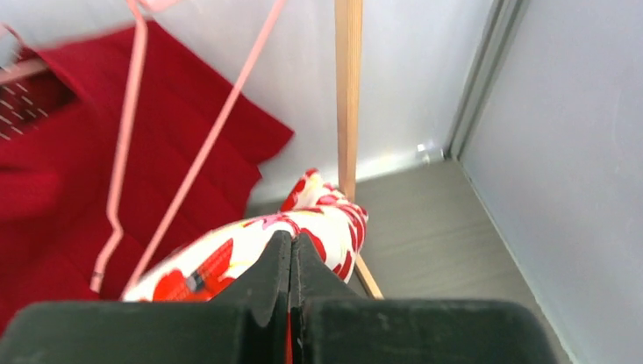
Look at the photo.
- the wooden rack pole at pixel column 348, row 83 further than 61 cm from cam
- No
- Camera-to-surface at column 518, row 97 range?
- The camera is 54.8 cm from the surface at column 518, row 97.
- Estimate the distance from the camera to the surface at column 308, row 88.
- I'd estimate 55.0 cm.
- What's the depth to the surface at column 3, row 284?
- I'd say 20.2 cm.
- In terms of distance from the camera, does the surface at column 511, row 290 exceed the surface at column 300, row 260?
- Yes
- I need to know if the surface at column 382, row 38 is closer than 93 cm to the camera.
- Yes
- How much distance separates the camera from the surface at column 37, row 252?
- Roughly 22.0 cm.
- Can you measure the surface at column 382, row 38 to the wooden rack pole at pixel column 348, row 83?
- Looks like 21.7 cm.
